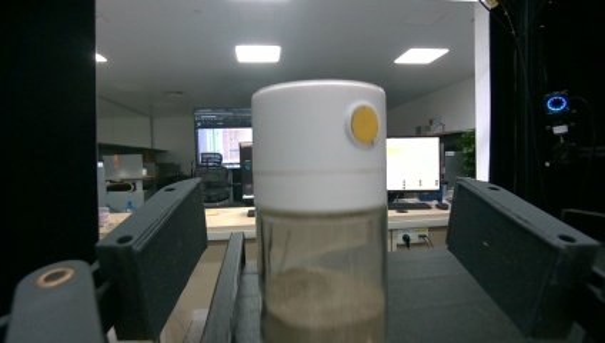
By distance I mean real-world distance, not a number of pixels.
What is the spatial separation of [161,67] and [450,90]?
4529 mm

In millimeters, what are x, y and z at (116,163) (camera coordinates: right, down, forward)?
(-2443, -99, 4077)

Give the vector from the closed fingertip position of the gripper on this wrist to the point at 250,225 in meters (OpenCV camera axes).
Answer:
(-0.234, 0.234, 1.270)

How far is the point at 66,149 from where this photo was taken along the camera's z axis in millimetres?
1034

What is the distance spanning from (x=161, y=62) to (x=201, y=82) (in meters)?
0.759

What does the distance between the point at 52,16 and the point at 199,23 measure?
2320 mm

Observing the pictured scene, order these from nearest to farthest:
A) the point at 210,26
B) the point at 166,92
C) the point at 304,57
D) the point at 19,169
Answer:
the point at 19,169, the point at 210,26, the point at 304,57, the point at 166,92

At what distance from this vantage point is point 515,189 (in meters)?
1.134

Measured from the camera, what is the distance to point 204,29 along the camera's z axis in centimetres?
321.0

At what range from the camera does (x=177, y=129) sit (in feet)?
18.673

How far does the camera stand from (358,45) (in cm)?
373.5

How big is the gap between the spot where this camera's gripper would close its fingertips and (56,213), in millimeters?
1220

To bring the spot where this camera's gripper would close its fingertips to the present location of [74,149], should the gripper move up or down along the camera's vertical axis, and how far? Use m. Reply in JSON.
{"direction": "up", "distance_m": 0.081}

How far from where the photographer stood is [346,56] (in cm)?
400.2

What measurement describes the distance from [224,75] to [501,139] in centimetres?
387.9

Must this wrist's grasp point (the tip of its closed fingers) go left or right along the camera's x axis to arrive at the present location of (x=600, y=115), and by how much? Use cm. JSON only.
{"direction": "right", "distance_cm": 94.7}

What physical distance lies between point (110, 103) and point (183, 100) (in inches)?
47.24

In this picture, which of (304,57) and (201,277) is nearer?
(201,277)

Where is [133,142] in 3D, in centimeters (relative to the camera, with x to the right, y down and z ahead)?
(-294.3, -50.8, 542.1)

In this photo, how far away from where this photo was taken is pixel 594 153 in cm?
97.4

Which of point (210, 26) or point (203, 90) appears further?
point (203, 90)

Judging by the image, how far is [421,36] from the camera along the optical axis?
11.704ft

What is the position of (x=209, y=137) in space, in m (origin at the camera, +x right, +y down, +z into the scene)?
(-1.229, -0.446, 4.159)

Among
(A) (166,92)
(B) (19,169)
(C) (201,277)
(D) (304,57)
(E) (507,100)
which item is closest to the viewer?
(B) (19,169)

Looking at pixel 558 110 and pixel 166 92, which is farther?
pixel 166 92

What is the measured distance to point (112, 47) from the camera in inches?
135.49

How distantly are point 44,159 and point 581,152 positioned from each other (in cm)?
175.0
